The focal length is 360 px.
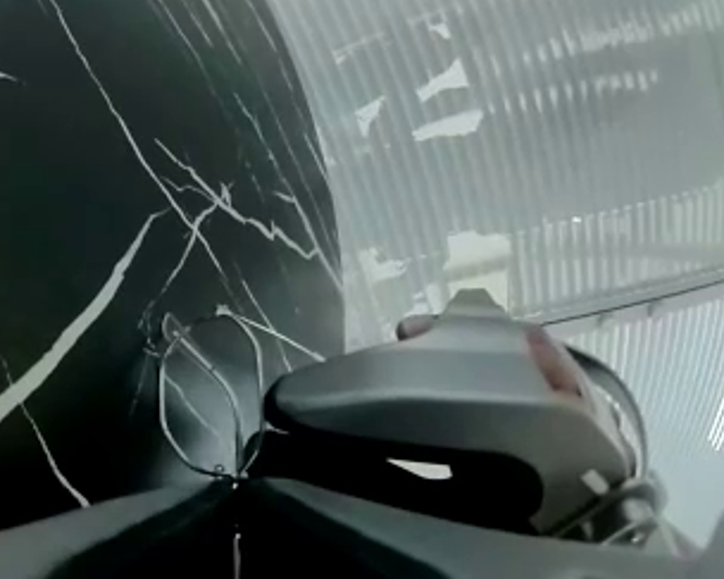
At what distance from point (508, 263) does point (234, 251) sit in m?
0.513

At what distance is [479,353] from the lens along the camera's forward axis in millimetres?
113

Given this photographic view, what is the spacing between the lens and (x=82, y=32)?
104 millimetres

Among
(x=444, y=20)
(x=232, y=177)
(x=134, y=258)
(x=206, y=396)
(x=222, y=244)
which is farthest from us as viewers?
(x=444, y=20)

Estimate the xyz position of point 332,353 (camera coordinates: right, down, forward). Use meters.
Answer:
(-0.026, 0.059, 0.329)

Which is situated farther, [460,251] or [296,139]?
[460,251]

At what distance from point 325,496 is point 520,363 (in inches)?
2.67

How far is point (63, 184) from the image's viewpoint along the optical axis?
0.089 meters

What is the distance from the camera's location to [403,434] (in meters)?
0.096

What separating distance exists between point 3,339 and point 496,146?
0.592 metres

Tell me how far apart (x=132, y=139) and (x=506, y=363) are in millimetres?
164

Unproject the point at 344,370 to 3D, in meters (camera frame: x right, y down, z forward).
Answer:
(-0.005, 0.024, 0.106)

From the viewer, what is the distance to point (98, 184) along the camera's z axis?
10.5 centimetres

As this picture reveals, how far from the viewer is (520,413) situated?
9.5 centimetres

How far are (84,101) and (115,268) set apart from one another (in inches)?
2.75

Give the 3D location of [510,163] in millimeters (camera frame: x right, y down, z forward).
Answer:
(224, -182, 538)

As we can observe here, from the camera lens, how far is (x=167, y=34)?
6.60 inches

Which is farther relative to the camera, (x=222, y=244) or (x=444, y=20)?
(x=444, y=20)

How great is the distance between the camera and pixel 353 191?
0.568m

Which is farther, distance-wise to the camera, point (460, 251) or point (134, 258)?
point (460, 251)

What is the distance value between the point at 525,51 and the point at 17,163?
23.39 inches

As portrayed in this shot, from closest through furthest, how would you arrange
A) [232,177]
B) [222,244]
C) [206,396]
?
[206,396], [222,244], [232,177]

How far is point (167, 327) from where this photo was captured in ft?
0.420
